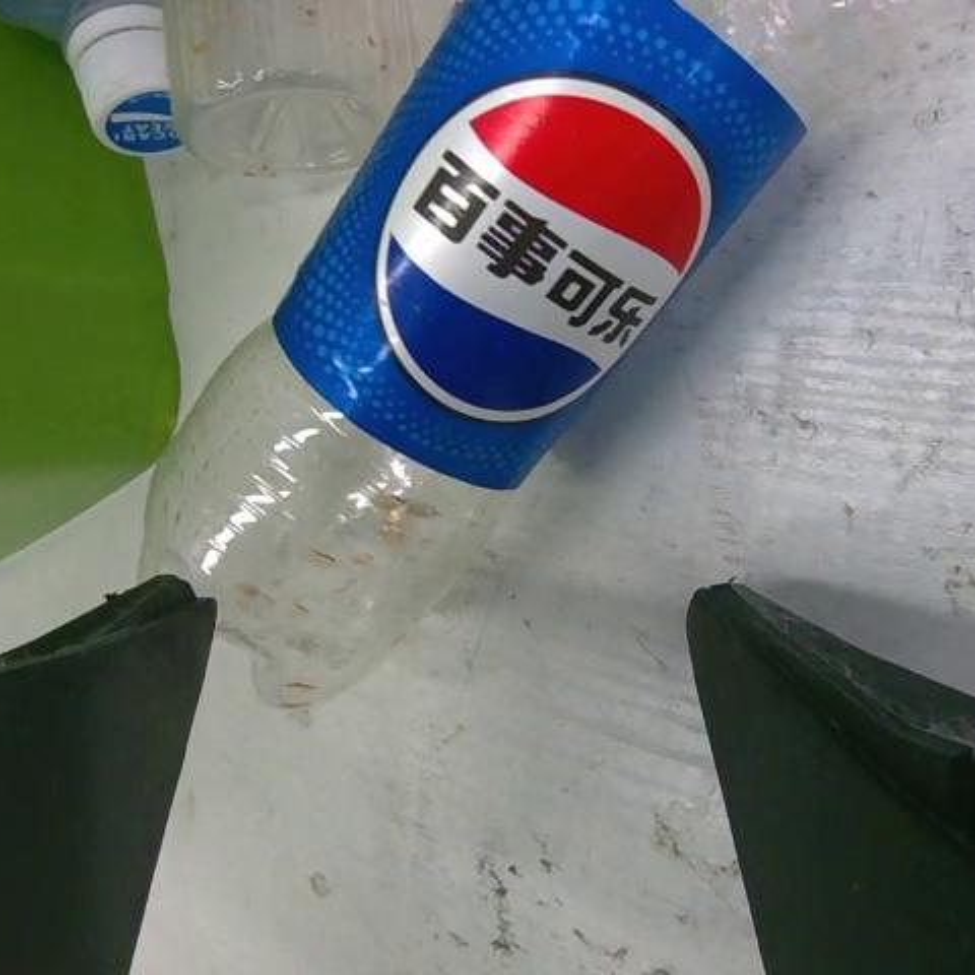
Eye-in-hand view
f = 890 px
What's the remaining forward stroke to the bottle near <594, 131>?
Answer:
The approach-axis offset between the TCP and the bottle near <594, 131> is 0.030 meters.
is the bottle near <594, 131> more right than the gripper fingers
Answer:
yes
